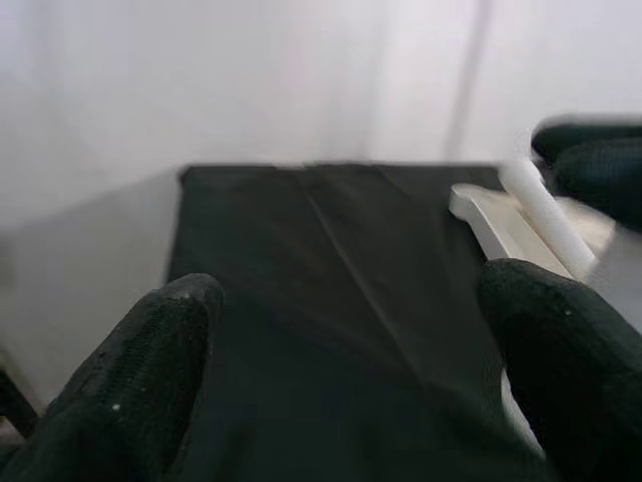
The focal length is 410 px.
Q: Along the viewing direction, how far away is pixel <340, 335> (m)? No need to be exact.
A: 0.37 meters
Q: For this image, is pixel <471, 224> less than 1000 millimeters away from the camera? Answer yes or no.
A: Yes
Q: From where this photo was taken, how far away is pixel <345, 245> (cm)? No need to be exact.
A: 52 centimeters
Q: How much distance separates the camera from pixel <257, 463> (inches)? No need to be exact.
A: 10 inches
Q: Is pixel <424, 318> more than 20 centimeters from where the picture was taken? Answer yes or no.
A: Yes
